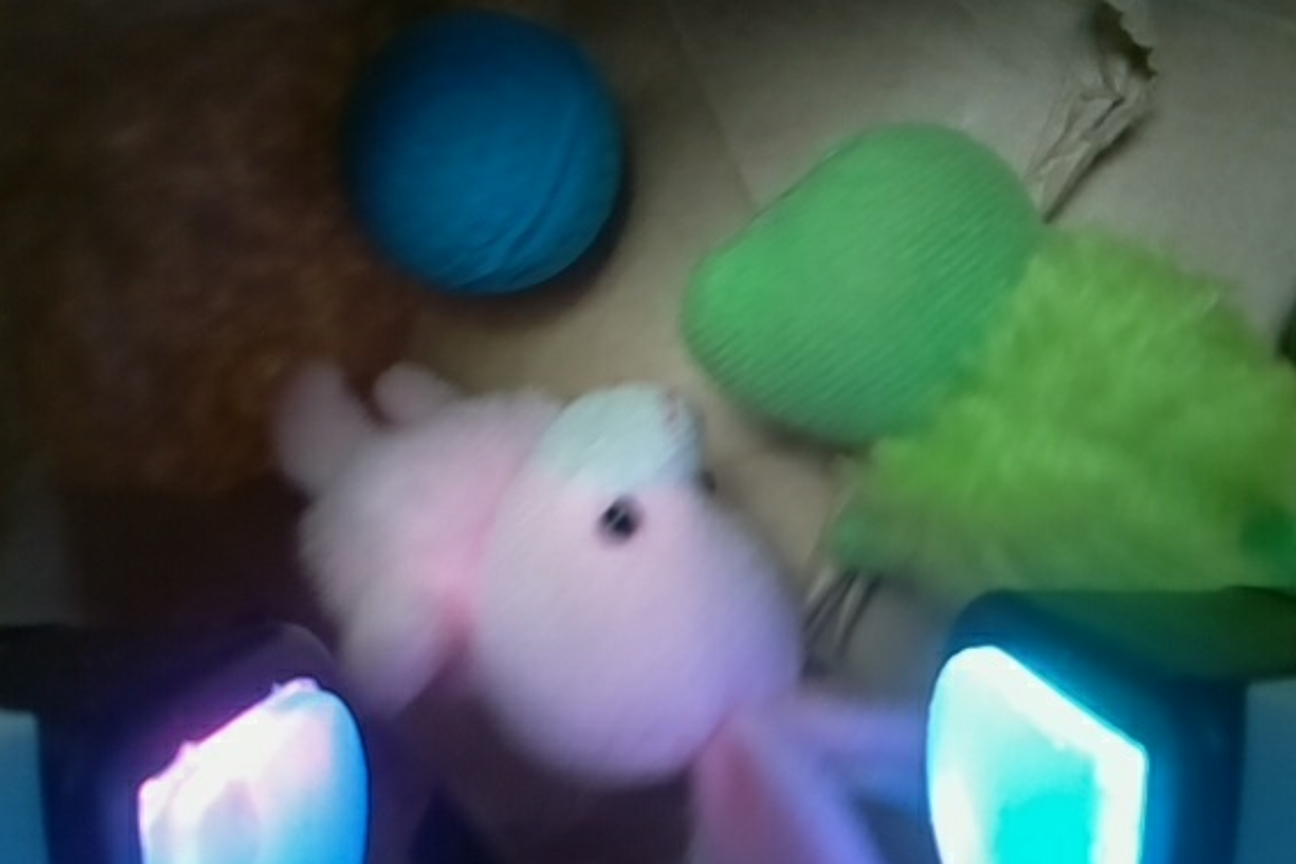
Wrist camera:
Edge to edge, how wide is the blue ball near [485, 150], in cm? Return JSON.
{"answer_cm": 4.0}
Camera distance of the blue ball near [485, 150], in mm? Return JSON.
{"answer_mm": 99}
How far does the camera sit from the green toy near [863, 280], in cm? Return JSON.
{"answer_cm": 7.2}
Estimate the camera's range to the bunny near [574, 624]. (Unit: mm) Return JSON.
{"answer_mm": 76}
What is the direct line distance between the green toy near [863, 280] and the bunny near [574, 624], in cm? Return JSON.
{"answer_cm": 4.4}
